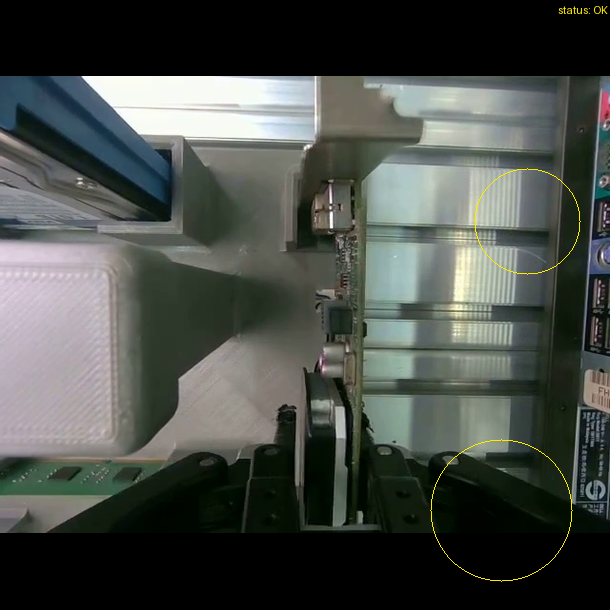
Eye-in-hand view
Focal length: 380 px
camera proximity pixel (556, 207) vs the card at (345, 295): card at (345, 295)
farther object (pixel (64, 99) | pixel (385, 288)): pixel (385, 288)
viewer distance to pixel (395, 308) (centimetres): 19.5
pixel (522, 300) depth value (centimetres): 19.5
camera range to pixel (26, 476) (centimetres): 17.4
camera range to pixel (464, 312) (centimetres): 19.5
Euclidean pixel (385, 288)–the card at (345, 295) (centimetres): 7.5
